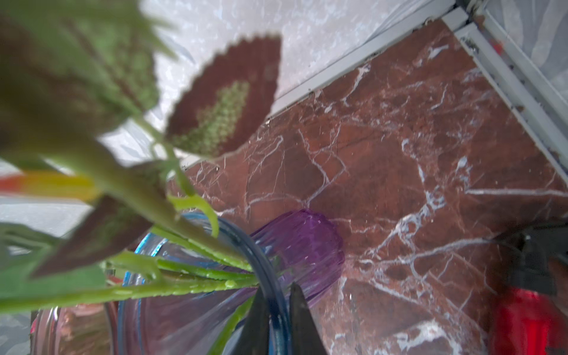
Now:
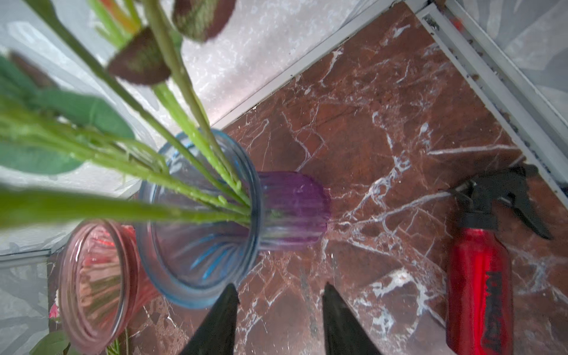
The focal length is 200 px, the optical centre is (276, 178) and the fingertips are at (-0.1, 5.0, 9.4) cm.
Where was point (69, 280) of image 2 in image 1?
[45, 340]
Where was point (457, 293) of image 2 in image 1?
out of view
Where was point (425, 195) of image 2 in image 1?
[462, 239]
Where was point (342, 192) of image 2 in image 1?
[365, 226]
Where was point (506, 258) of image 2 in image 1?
[566, 328]
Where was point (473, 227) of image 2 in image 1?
[524, 288]
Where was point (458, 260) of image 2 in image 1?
[505, 324]
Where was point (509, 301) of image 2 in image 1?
out of view
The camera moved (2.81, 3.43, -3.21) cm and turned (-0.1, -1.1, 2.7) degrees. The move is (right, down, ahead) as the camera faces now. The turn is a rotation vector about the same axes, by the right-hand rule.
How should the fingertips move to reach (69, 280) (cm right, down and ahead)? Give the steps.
Match in image 1: (45, 340)
Lens distortion: small
With the camera's turn undone = (45, 340) rotated by (0.1, 1.1, -2.7) degrees = (62, 346)
Parallax in y = 346 - 280 = 66 px
Pixels from centre = 346 - 178 = 168 px
Depth = (focal length · move down - pixels from centre · move ahead) / parallax = (200 · 3.43 - 168 · (-3.21)) / 66 = (686 - (-539.28)) / 66 = 1225.28 / 66 = 18.6 cm
Right of the camera ≈ -19.3 cm
Down from the camera ≈ 8.8 cm
From the fingertips = (right, down, depth) - fingertips = (-19.3, 8.8, 18.6) - (-0.1, 5.0, 9.4) = (-19.2, 3.8, 9.2) cm
Between the fingers? no
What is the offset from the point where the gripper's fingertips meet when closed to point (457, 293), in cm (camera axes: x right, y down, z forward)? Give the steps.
Match in image 1: out of view, so can't triangulate
Depth by eye ≈ 20.8 cm
Right of the camera ≈ 18.9 cm
Down from the camera ≈ 11.2 cm
From the fingertips = (right, down, depth) - fingertips = (18.9, 11.2, 20.8) - (-0.1, 5.0, 9.4) = (19.0, 6.2, 11.4) cm
Between the fingers? no
